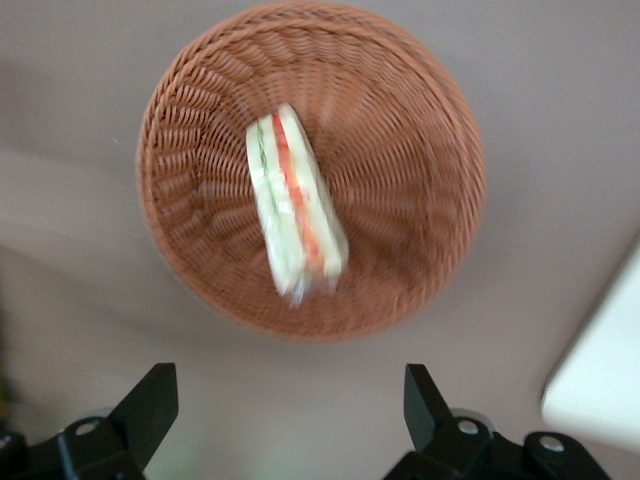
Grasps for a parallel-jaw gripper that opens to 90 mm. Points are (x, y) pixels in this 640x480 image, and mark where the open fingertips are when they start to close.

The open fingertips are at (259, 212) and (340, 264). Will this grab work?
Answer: No

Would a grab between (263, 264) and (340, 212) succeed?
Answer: Yes

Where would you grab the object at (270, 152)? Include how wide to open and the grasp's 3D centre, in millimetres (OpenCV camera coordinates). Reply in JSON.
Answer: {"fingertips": [[249, 240], [350, 218]], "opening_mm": 80, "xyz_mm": [-18, -12, 297]}

